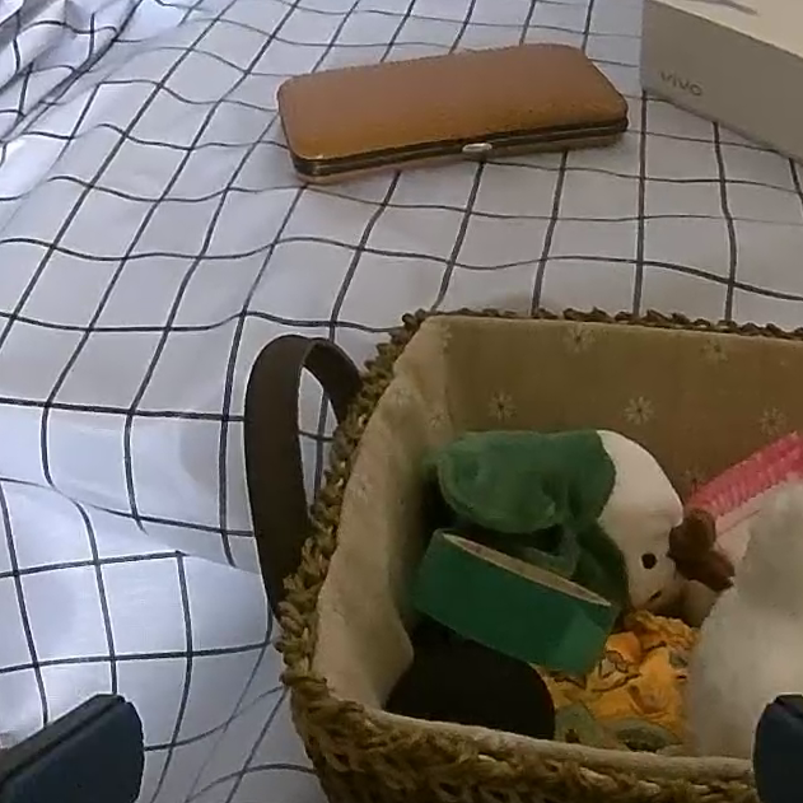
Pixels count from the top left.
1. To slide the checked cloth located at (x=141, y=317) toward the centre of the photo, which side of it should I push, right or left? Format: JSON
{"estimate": "left"}
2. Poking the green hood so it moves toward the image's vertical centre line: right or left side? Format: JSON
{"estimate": "right"}
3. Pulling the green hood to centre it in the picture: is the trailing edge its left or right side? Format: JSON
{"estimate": "right"}
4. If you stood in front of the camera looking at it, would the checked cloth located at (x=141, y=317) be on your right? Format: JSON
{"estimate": "yes"}
